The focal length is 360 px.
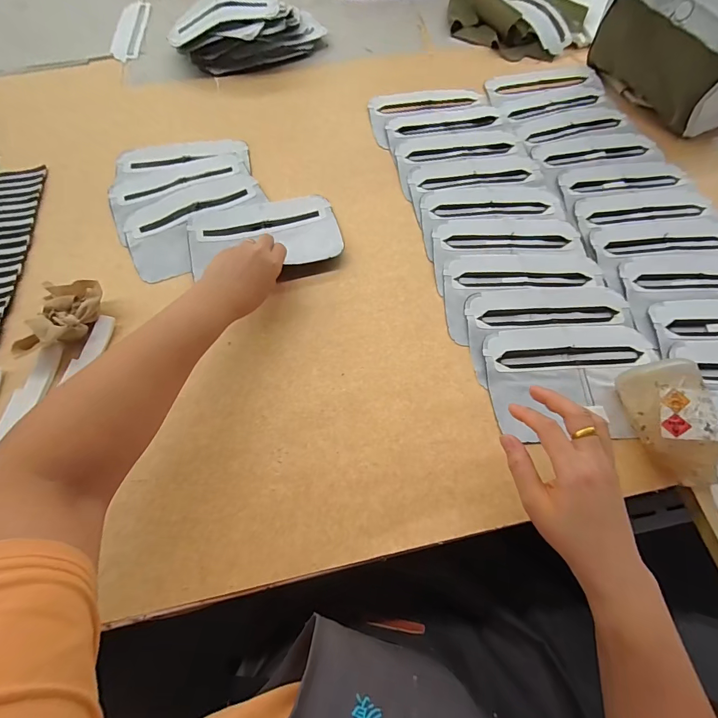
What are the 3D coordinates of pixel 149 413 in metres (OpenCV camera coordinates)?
(-0.170, 0.044, 0.292)

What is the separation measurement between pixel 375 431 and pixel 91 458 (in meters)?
0.239

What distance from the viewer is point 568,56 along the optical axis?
0.638 m

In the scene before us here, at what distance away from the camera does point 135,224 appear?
19.36 inches

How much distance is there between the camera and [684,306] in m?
0.430

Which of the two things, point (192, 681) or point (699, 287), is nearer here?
point (192, 681)

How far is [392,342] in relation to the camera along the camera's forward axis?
42.4 cm

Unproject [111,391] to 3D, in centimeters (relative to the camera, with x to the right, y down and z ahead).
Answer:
(-17.7, 2.3, 25.8)

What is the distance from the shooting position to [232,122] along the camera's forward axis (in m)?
0.576

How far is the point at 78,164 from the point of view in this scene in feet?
1.750

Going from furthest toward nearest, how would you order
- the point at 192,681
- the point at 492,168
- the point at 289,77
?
the point at 289,77, the point at 492,168, the point at 192,681

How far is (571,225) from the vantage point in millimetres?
480

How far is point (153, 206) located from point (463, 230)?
432mm

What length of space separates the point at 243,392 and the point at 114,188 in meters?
0.375

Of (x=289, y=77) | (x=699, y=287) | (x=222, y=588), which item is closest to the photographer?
(x=222, y=588)

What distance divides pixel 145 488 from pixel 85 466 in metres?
0.120

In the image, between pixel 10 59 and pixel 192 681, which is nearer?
pixel 192 681

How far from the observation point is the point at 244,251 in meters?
0.375

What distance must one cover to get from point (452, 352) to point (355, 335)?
11.5cm

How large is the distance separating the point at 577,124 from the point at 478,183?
209 mm

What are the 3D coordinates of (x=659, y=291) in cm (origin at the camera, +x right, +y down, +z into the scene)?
(36.8, -8.2, 44.2)

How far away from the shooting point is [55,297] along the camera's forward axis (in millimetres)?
408

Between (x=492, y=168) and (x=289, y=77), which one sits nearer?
(x=492, y=168)
